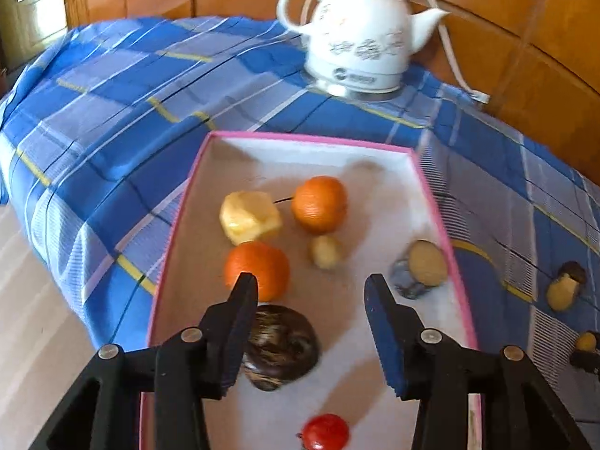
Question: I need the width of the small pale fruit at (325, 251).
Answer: 20 millimeters

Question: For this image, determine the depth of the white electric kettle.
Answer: 309 millimeters

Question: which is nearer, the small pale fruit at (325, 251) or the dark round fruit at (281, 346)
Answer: the dark round fruit

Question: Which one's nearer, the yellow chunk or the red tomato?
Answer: the red tomato

